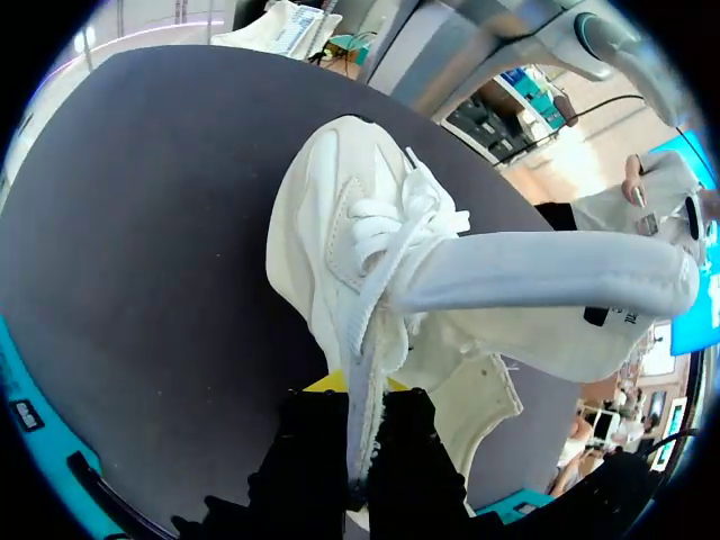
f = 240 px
Depth estimate for the point at column 201, row 187, please. (in cm)

Approximately 19.3 cm

I want to know how far the point at column 305, row 206 is from the camera. (in cm)

Approximately 12.1 cm

What is the distance between the point at column 277, row 387 and the point at column 185, row 349, measured point to point, in cm?

Approximately 9.0 cm

distance camera the point at column 177, row 219
(in cm)

Approximately 17.9 cm

What's the distance between the point at column 313, row 90 and the point at column 177, row 219, in cm?

Approximately 26.1 cm

Which sits closer to the camera, the point at column 277, row 387 or the point at column 313, row 90, in this frame?

The point at column 277, row 387

